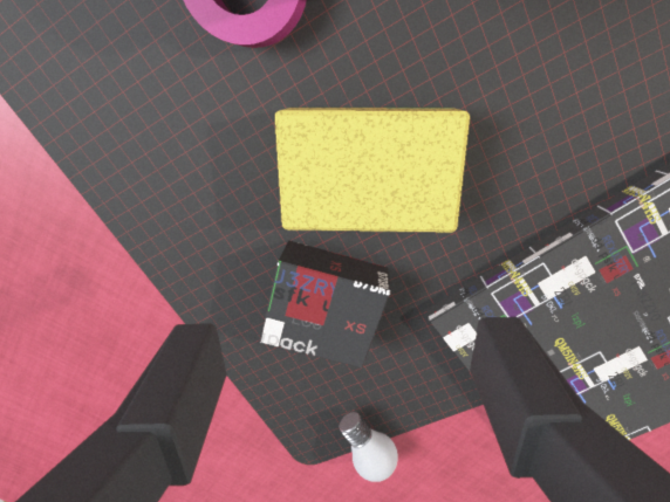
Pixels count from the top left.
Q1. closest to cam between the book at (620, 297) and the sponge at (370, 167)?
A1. the sponge

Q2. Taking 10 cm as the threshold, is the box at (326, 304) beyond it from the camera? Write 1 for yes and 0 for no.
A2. 1

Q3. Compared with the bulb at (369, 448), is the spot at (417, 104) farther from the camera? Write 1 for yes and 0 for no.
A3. 0

